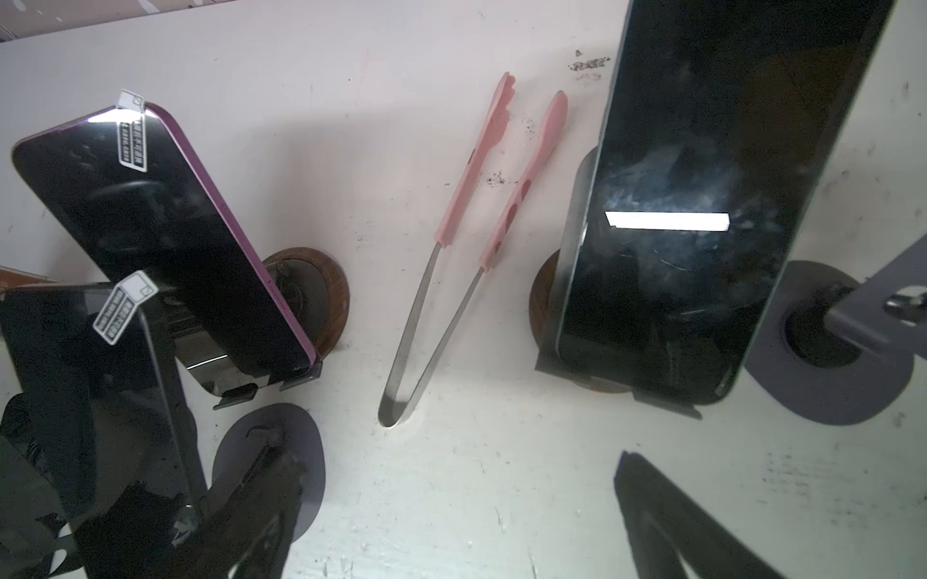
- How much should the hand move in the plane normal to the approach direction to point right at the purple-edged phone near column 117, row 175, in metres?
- Go 0.151 metres left and 0.063 metres up.
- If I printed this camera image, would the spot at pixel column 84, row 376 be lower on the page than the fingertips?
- No.
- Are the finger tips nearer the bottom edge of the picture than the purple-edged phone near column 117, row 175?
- Yes.
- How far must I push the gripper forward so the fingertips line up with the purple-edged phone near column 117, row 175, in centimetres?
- Roughly 8.9 centimetres ahead of the tips.
